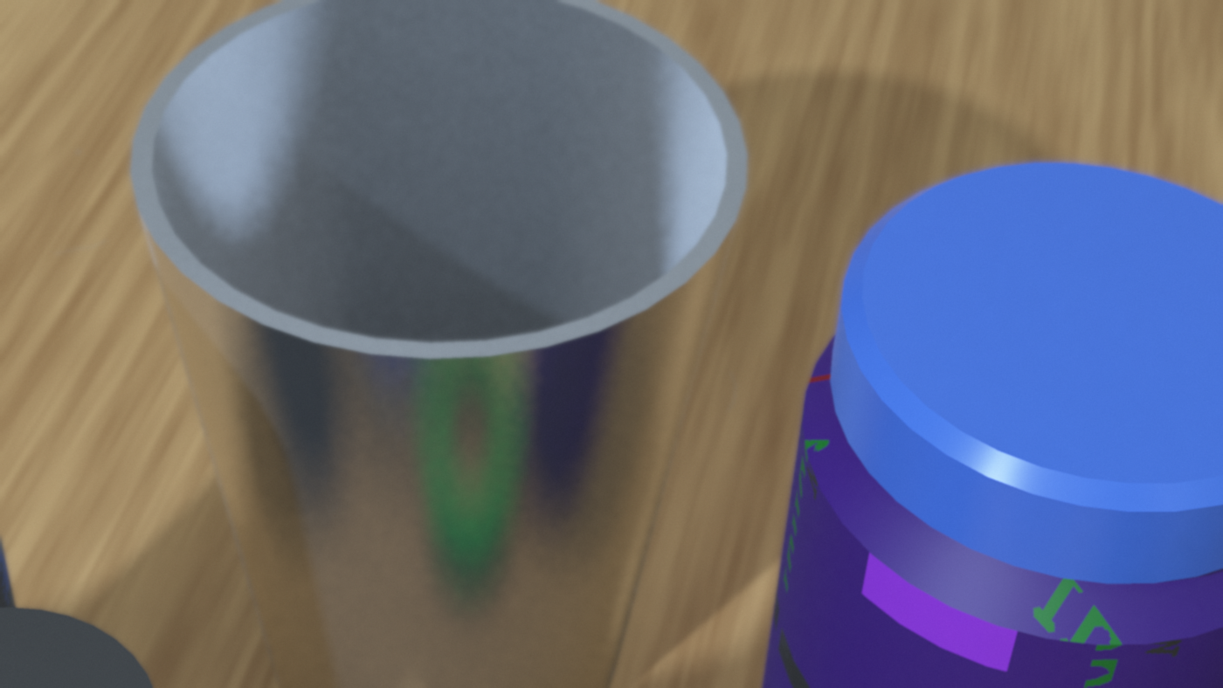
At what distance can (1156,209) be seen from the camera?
25.5 cm

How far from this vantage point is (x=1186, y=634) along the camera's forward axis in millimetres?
235

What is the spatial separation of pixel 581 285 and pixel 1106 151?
0.582ft

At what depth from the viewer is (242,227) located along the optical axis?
0.349 metres

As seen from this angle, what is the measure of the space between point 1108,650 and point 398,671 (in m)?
0.139

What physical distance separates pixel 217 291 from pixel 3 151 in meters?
0.210

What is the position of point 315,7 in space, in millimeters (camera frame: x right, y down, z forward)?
(-45, -52, 341)

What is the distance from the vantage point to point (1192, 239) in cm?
25.2

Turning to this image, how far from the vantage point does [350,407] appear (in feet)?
0.967

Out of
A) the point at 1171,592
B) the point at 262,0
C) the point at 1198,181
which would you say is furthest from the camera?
the point at 262,0

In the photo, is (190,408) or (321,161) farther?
(190,408)

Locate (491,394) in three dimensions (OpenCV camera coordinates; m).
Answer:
(-0.016, 0.007, 0.292)

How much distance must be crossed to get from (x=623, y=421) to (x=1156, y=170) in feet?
0.742

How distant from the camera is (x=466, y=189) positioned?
1.207ft

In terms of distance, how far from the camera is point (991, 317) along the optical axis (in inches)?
9.47

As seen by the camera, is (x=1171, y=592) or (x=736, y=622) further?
(x=736, y=622)

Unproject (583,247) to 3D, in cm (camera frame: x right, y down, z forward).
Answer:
(-0.5, -1.6, 36.6)

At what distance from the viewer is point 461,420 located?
11.63 inches

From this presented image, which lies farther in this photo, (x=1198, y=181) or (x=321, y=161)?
(x=1198, y=181)

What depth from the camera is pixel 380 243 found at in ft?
1.219

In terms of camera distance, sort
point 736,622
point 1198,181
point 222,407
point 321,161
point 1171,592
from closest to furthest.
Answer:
1. point 1171,592
2. point 222,407
3. point 321,161
4. point 736,622
5. point 1198,181

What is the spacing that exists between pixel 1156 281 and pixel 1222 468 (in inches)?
1.12

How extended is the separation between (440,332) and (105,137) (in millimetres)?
138
